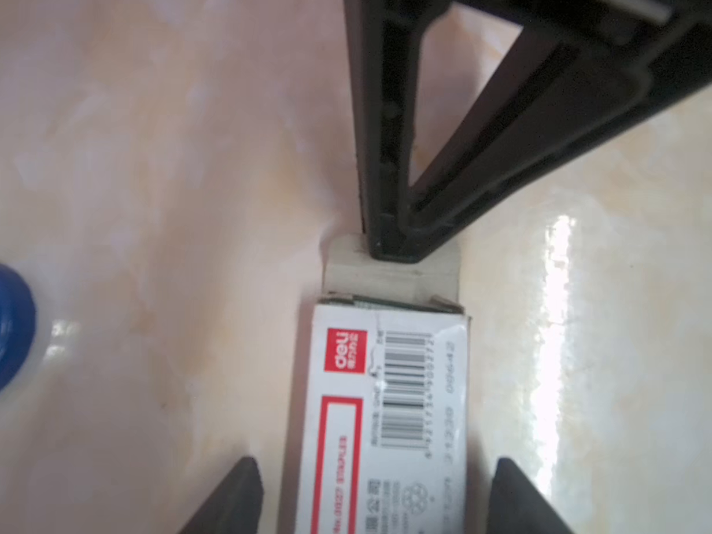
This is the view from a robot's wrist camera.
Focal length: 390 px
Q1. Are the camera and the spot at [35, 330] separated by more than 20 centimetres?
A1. nope

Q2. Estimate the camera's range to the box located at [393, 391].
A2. approx. 9.2 centimetres

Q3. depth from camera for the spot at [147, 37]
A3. approx. 12.7 centimetres

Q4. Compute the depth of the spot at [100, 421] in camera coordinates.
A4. approx. 10.6 centimetres

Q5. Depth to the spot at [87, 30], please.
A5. approx. 12.8 centimetres

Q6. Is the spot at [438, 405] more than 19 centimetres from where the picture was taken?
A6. nope

